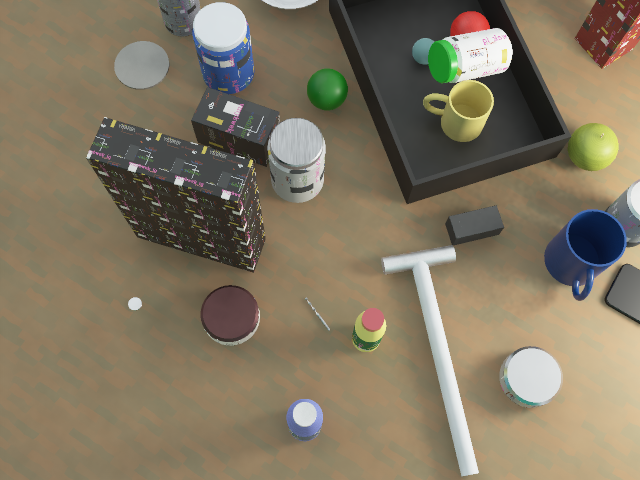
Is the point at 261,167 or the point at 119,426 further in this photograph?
the point at 261,167

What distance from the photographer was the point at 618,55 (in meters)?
1.281

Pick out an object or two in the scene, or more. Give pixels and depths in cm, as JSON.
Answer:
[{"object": "can", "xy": [531, 377], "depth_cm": 108.7}, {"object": "ball", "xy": [422, 50], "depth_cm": 125.0}]

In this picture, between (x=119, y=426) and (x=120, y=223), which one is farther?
(x=120, y=223)

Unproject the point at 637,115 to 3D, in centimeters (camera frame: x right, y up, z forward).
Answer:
(52.6, 20.6, 126.5)

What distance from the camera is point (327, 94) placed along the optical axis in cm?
120.2

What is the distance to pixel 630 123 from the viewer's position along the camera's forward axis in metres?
1.260

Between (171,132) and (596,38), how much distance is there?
0.716 metres

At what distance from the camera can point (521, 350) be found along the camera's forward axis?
1.099 meters

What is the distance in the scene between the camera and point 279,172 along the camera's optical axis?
110.7 cm

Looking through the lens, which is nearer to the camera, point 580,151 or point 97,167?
point 97,167

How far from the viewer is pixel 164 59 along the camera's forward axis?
4.199 ft

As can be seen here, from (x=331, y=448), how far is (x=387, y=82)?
59.8 cm

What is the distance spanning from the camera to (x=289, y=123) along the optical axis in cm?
109.6

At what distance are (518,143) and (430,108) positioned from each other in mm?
156

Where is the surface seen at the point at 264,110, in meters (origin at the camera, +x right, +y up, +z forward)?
(-0.085, 0.199, 1.170)

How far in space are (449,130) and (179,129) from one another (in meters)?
0.437

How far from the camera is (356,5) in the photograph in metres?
1.322
